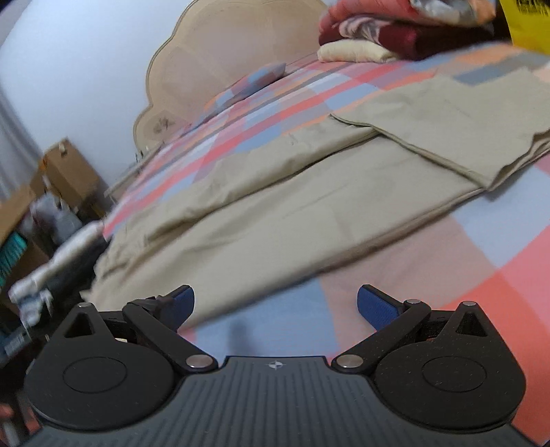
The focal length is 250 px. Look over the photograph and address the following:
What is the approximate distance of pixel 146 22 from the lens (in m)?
1.13

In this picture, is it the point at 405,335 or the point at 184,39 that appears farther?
the point at 184,39

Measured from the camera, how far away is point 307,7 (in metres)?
1.23

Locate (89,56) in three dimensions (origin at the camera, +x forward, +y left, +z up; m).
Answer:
(1.158, 1.377, 1.195)

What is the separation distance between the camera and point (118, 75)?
131.3 centimetres

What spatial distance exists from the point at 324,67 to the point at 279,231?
3.020ft

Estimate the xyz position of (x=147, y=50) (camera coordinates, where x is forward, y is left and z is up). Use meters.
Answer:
(1.261, 0.885, 1.152)

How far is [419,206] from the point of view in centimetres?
15.2

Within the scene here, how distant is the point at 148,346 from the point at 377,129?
260 mm

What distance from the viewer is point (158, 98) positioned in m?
1.48

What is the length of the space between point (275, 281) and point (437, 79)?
0.30 m

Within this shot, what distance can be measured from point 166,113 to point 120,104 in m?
0.39

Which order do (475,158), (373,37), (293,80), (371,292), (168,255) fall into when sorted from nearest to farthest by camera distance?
(371,292) → (475,158) → (168,255) → (373,37) → (293,80)

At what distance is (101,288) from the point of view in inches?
11.91

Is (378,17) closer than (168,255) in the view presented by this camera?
No

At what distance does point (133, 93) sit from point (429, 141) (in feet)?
6.19

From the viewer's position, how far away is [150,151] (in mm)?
1576

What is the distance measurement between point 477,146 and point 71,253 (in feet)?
2.10

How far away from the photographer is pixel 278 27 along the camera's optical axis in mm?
1305

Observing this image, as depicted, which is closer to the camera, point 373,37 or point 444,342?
point 444,342

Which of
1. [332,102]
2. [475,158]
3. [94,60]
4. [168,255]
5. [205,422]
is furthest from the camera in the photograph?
[94,60]

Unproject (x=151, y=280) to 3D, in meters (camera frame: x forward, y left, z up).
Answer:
(0.235, 0.132, -0.063)

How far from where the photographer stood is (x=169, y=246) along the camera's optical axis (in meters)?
0.27
